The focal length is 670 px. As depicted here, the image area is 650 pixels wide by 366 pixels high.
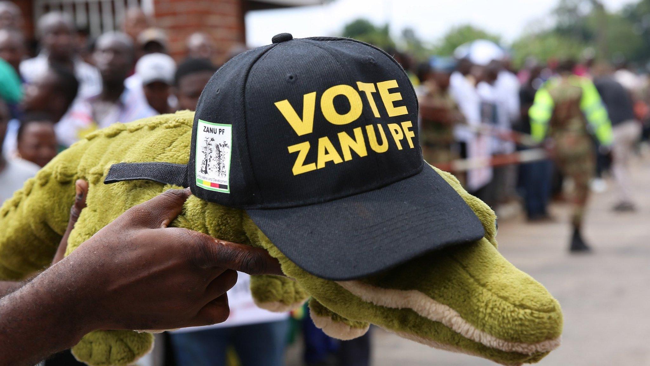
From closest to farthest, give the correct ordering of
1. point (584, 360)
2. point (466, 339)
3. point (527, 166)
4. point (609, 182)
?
point (466, 339), point (584, 360), point (527, 166), point (609, 182)

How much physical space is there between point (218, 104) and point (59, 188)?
1.97 ft

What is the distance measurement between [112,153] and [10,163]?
72.1 inches

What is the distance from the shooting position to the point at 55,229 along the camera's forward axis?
161cm

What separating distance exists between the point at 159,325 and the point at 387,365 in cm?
393

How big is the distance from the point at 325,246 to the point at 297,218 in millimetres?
73

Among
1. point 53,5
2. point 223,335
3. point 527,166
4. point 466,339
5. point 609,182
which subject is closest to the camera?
point 466,339

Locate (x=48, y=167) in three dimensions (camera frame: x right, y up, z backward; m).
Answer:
(-0.67, 0.04, -1.63)

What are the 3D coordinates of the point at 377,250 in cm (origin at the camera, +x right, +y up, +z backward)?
(8, -11, -108)

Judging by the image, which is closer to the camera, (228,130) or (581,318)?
(228,130)

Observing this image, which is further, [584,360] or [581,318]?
[581,318]

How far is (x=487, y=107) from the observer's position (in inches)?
380

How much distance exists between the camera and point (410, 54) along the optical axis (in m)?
10.1

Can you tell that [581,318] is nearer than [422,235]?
No

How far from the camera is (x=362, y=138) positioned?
1.15 meters

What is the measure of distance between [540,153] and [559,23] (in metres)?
63.2

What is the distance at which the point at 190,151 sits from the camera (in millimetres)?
1294

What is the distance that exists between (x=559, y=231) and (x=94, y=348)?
908cm

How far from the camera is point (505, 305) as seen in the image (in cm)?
104

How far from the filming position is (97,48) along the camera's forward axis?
567cm

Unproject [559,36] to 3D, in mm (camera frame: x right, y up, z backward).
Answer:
(20294, 12726, -58438)

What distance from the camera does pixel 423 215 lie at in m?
1.13

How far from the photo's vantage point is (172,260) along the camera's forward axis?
1204mm
